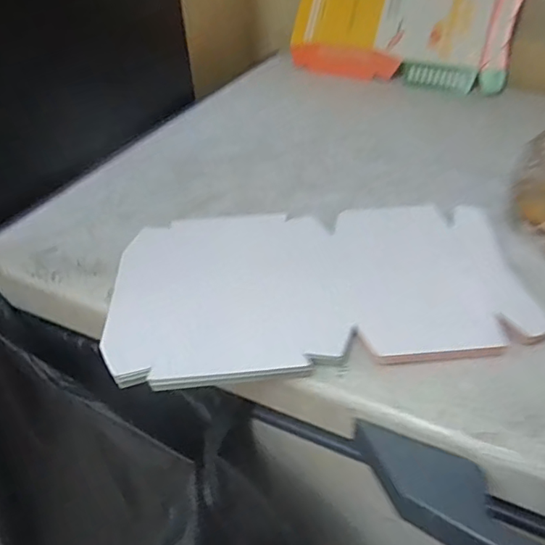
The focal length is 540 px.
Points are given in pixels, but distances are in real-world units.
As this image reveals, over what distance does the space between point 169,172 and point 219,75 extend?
457 millimetres

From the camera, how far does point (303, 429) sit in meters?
0.41

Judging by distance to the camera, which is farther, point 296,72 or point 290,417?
point 296,72

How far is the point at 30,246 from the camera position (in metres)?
0.49

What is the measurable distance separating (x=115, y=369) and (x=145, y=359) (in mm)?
20

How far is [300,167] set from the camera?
600 millimetres

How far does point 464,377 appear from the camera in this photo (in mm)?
363

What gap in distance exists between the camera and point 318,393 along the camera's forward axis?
380mm

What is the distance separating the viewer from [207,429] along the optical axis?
0.42 m

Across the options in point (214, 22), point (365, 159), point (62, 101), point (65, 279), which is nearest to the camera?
point (65, 279)

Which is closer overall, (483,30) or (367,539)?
(367,539)

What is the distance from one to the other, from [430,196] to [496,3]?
1.322 feet

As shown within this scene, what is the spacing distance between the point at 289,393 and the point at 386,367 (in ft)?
0.24

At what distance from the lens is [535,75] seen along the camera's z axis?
29.05 inches

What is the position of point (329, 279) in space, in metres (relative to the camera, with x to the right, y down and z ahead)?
(0.047, 0.006, 0.443)

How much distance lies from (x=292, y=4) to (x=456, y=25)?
0.28 meters

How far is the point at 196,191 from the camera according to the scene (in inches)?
22.30

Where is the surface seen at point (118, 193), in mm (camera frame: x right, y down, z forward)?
(-154, -80, 556)

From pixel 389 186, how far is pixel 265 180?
132 millimetres

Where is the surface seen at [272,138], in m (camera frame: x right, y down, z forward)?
(0.000, -0.163, 0.653)

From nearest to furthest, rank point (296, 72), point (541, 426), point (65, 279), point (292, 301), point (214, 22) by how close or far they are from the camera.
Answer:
point (541, 426), point (292, 301), point (65, 279), point (296, 72), point (214, 22)

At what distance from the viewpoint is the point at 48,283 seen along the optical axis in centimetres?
46.8

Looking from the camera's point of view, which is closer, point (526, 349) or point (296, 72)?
point (526, 349)
